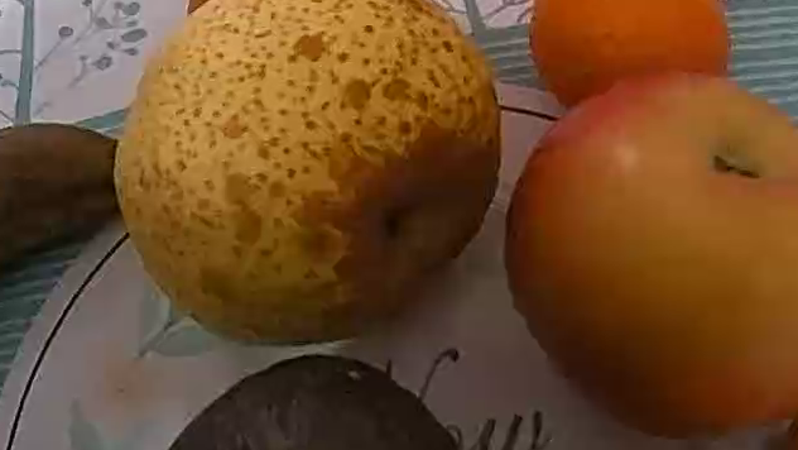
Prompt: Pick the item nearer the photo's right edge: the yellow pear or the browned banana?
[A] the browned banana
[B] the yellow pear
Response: B

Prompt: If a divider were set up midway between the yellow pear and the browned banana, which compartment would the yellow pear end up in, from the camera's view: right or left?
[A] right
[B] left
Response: A

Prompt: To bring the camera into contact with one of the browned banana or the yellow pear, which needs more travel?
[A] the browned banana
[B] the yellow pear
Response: A

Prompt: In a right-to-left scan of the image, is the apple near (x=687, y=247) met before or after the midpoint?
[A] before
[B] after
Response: A

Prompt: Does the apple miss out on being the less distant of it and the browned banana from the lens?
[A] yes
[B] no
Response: B

